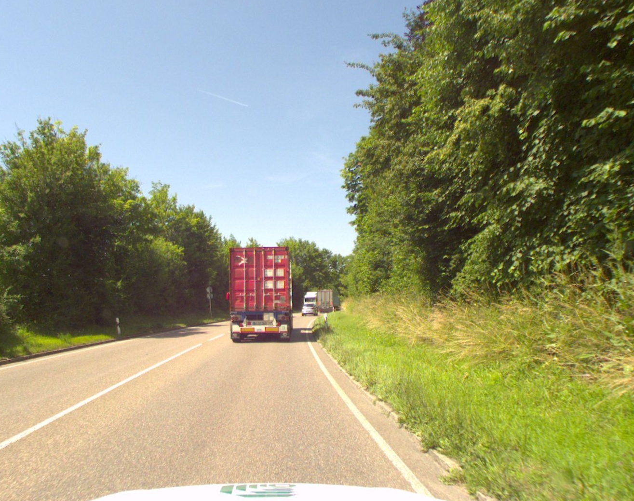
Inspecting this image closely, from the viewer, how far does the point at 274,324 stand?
1798 centimetres

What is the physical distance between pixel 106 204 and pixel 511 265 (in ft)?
74.2

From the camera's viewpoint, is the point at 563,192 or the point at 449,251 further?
the point at 449,251

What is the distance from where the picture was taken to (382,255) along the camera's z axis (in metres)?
26.5

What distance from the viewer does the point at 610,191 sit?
8.21 m

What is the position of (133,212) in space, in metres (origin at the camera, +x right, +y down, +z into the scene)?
(-14.02, -2.84, 34.15)

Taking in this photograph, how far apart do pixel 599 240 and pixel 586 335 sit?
79.9 inches

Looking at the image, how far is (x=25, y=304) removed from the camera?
20.6 m

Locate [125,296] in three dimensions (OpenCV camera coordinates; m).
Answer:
(-13.93, 3.23, 31.86)

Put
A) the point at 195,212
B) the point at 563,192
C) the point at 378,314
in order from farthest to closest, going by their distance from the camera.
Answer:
the point at 195,212, the point at 378,314, the point at 563,192

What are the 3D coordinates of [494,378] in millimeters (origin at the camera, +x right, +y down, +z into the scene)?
(2870, 2139, 8095)

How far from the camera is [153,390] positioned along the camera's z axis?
740 centimetres

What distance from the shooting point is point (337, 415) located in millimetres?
5977

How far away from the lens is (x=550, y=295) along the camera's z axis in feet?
27.1

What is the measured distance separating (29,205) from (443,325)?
20.2 m

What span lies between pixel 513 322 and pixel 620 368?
11.6 feet

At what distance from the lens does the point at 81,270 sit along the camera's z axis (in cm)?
2420

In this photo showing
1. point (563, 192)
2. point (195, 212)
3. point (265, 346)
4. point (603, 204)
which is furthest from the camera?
point (195, 212)

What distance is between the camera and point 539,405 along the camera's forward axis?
6.47m

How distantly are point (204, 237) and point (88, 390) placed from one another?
143 feet

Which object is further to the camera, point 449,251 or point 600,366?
point 449,251

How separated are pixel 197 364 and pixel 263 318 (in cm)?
752
